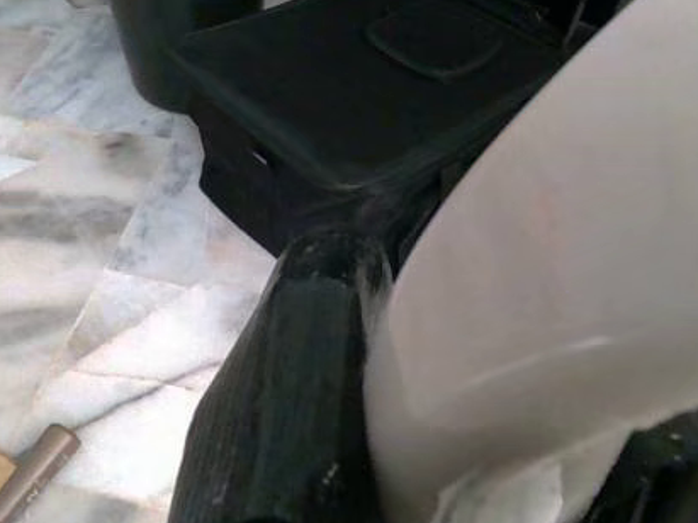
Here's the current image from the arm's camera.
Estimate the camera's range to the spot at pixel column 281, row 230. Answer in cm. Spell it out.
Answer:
ninety-one centimetres
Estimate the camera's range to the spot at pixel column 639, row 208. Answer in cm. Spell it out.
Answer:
six centimetres
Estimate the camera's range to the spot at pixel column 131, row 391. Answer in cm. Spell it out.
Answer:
eighty-five centimetres
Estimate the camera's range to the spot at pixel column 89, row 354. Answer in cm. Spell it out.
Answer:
eighty-seven centimetres
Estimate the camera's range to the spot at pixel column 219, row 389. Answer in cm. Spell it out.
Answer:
seven centimetres
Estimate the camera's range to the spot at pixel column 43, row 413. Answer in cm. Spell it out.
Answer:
eighty-two centimetres
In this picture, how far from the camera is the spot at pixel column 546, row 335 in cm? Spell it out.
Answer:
seven centimetres
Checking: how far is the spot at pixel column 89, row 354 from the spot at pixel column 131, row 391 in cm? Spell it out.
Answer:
eight centimetres
